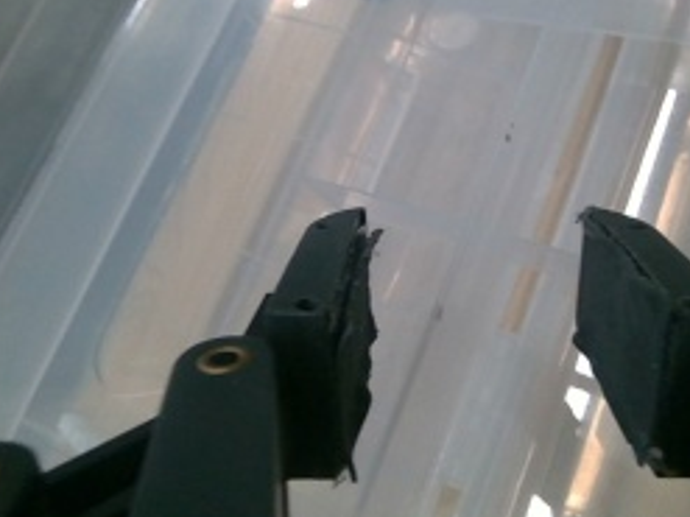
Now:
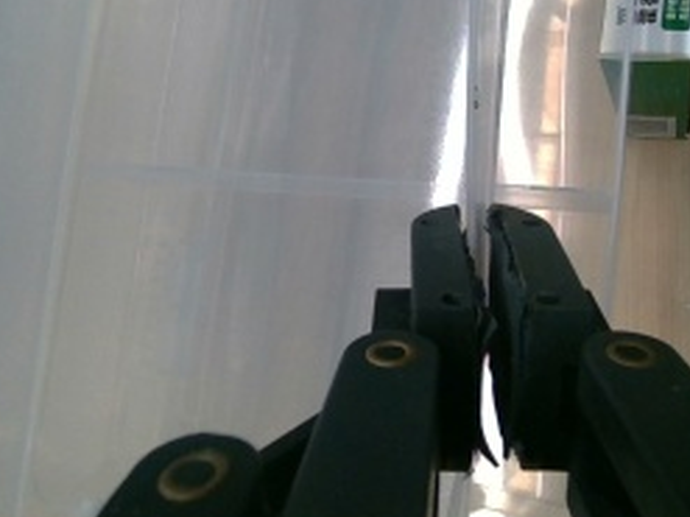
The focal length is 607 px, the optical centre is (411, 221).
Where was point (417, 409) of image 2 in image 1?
on the gripper
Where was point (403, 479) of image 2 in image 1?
on the gripper
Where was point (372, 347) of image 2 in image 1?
on the gripper
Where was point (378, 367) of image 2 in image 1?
on the gripper
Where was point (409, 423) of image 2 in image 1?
on the gripper
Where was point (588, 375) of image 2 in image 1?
on the gripper
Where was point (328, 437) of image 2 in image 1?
on the gripper
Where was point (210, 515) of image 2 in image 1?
on the gripper
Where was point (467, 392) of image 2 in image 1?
on the gripper
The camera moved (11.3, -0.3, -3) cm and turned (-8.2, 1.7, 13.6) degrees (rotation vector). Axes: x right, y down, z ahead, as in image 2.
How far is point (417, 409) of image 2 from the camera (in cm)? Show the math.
Same point in image 1: it moves with the camera, so can't triangulate
Estimated depth ≈ 6.5 cm
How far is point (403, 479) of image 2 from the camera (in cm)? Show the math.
Same point in image 1: it moves with the camera, so can't triangulate
Estimated depth ≈ 5.5 cm
